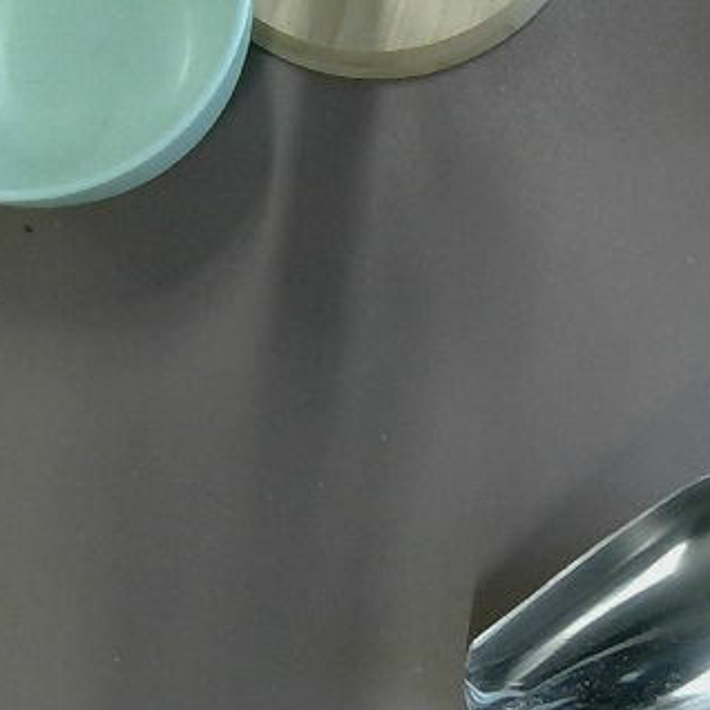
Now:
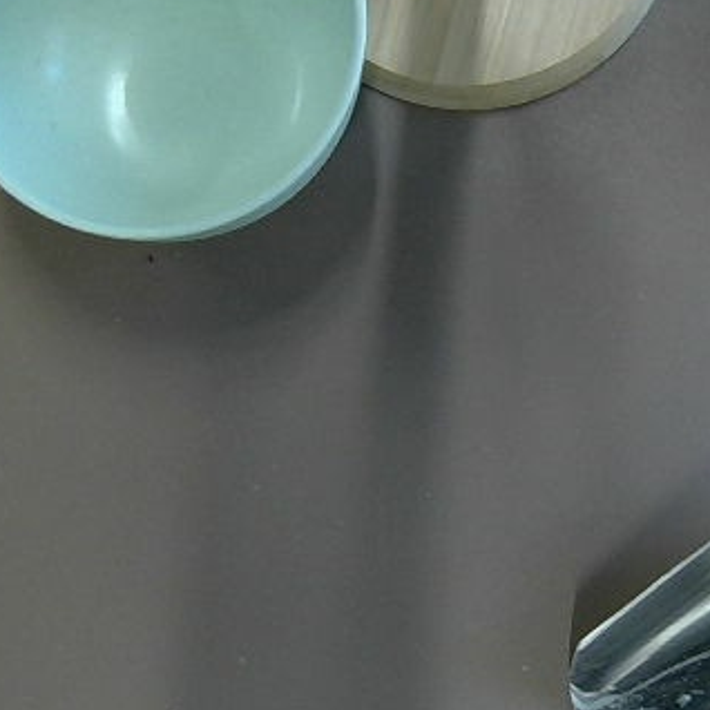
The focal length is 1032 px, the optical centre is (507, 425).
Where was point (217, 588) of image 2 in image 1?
[92, 580]
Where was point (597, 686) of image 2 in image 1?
[493, 687]
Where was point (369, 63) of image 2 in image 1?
[264, 24]
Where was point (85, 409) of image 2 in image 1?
out of view
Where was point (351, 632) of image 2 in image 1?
[235, 630]
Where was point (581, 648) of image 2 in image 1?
[475, 648]
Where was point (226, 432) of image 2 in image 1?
[105, 414]
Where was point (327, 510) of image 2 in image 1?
[211, 498]
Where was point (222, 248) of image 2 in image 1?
[105, 218]
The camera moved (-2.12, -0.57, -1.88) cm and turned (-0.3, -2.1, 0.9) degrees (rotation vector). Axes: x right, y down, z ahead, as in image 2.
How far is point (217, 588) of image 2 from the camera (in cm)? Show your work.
Match in image 1: (92, 580)
Lens distortion: small
Corrected for the turn = (92, 580) rotated by (0.3, 2.1, -0.9) degrees = (138, 578)
Disparity in x = 138 - 217 = -79 px
Pixels from centre = 138 - 507 = -369 px
Depth = (focal length * move right - pixels from centre * move ahead) / disparity = (1032 * (-2.12) - (-369) * (-1.88)) / (-79) = (-2187.84 - 693.72) / (-79) = -2881.56 / (-79) = 36.5 cm
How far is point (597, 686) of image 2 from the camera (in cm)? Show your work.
Match in image 1: (493, 687)
Lens distortion: small
Corrected for the turn = (493, 687) rotated by (0.3, 2.1, -0.9) degrees = (535, 681)
Disparity in x = 535 - 597 = -62 px
Pixels from centre = 535 - 507 = 28 px
Depth = (focal length * move right - pixels from centre * move ahead) / disparity = (1032 * (-2.12) - 28 * (-1.88)) / (-62) = (-2187.84 - (-52.64)) / (-62) = -2135.2 / (-62) = 34.4 cm
